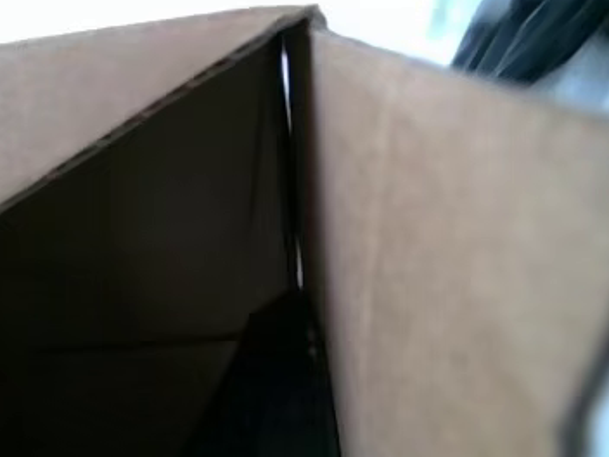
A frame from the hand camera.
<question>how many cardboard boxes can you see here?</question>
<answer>just one</answer>
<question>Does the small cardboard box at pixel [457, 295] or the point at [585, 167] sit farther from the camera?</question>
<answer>As for the small cardboard box at pixel [457, 295] and the point at [585, 167], the farther away is the small cardboard box at pixel [457, 295].</answer>
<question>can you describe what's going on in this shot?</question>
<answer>it's a blurry close-up looking into an open brown container with its flaps folded out. the inside is very dark, with a black shape near the bottom that's hard to make out. the background at the top is bright and washed out, with something dark in the upper right.</answer>
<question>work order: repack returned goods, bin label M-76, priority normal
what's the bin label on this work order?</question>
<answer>the bin label is M-76.</answer>
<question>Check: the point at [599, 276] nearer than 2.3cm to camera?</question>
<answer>No.</answer>
